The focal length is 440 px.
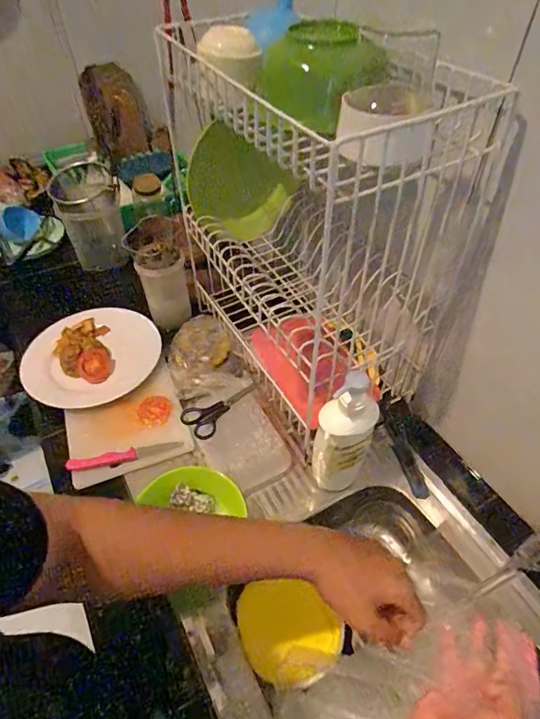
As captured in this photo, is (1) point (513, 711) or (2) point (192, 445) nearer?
(1) point (513, 711)

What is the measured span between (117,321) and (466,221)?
2.235ft

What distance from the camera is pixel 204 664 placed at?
1.757 ft

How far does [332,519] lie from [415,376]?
10.38 inches

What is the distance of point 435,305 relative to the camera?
0.614 meters

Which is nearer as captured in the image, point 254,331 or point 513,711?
point 513,711

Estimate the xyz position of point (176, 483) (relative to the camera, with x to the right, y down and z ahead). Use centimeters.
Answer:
(-13.5, 17.9, 64.4)

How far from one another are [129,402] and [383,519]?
46.6cm

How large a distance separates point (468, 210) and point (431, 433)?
38.2 cm

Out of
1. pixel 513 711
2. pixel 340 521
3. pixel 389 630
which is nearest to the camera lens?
pixel 513 711

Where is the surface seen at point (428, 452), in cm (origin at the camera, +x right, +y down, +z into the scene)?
(26.7, 15.7, 74.7)

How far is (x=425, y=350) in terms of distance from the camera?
2.297ft

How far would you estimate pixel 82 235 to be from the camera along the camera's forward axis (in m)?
1.068

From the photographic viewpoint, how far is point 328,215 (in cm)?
39.5

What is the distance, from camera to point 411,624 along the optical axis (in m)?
0.468

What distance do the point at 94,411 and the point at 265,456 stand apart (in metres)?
0.326

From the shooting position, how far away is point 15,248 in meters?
1.157

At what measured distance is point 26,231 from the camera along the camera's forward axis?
1.143m

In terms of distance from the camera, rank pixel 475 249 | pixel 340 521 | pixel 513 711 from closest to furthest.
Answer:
pixel 513 711
pixel 475 249
pixel 340 521

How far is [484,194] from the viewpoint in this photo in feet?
1.624

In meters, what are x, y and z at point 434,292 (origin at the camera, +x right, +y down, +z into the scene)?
(0.221, -0.090, 0.597)

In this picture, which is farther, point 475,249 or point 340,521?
point 340,521

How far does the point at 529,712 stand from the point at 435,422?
413 mm
